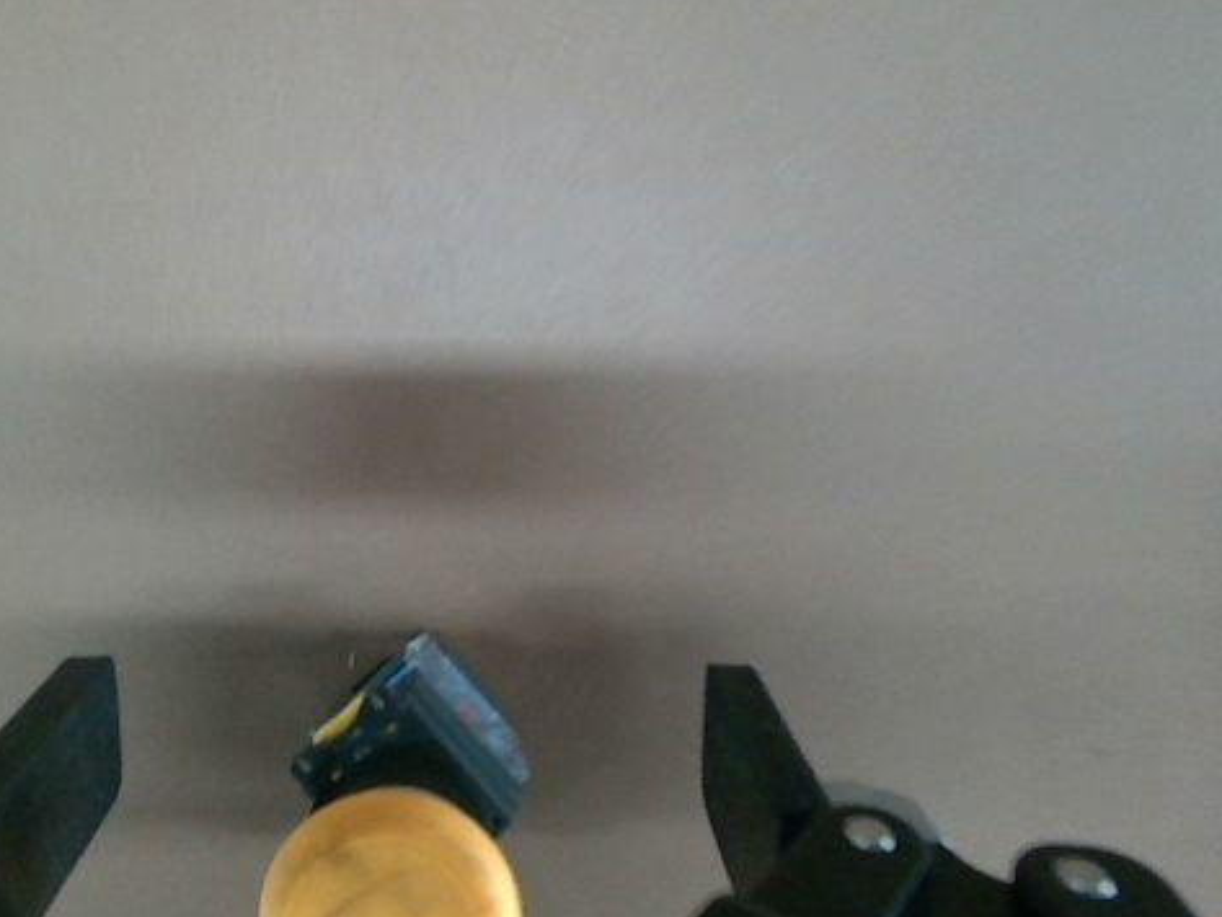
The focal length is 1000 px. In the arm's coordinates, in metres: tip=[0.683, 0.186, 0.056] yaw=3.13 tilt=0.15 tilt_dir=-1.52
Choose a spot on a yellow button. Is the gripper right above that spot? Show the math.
Yellow button: at (406, 861)
Where the gripper would land: (439, 603)
Offset right in the image ≈ -0.001 m
Offset up in the image ≈ -0.017 m
Image right, in the arm's axes = (cos(yaw), sin(yaw)) = (cos(3.13), sin(3.13)) = (-1.000, 0.012)
Image up, in the arm's axes = (-sin(yaw), cos(yaw)) = (-0.012, -1.000)
Move = offset right × image right + offset up × image up = -0.001 × (-1.000, 0.012) + (-0.017) × (-0.012, -1.000) = (0.001, 0.017) m
New position = tip + move = (0.683, 0.186) + (0.001, 0.017) = (0.684, 0.203) m
Distance to move = √(0.001² + 0.017²) = 0.017 m
Lined up (within 0.02 m)? 0.017 < 0.02, so yes
